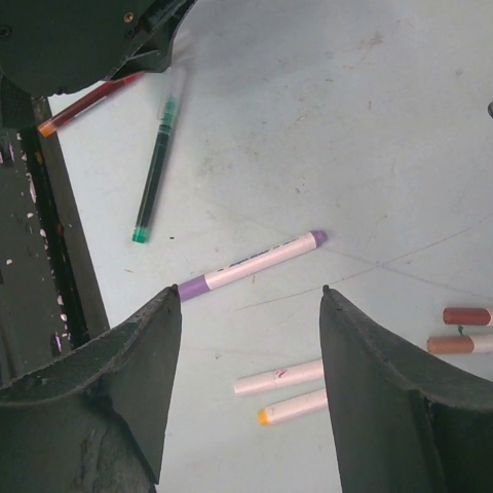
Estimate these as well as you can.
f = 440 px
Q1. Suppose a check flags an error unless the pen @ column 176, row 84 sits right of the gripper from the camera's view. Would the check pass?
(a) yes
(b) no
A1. b

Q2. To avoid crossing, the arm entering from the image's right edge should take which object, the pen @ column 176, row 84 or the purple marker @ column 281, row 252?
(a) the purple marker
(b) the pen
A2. a

